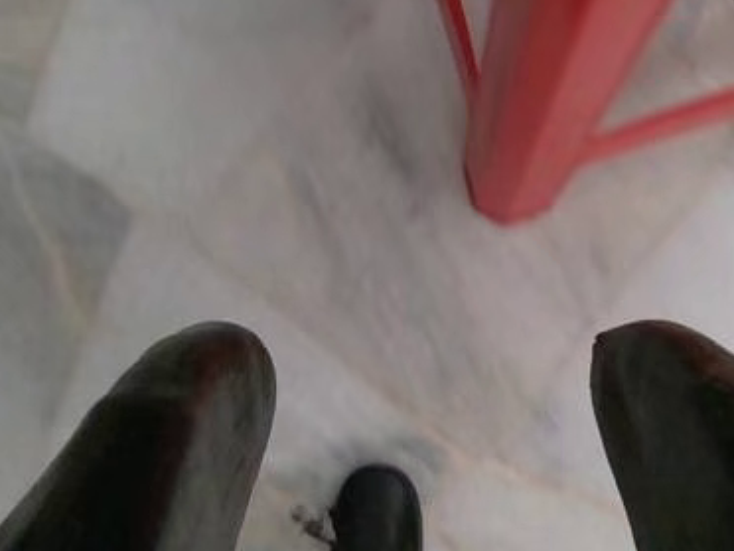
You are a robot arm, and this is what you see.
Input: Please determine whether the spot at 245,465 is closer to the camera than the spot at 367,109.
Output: Yes
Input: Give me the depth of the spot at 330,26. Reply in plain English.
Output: 0.704 metres, roughly.
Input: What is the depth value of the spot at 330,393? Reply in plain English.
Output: Approximately 0.669 metres.
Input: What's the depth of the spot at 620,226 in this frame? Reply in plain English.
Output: Its depth is about 0.654 metres.
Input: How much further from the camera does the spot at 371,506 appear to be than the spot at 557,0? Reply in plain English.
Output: It's 0.286 metres farther away.
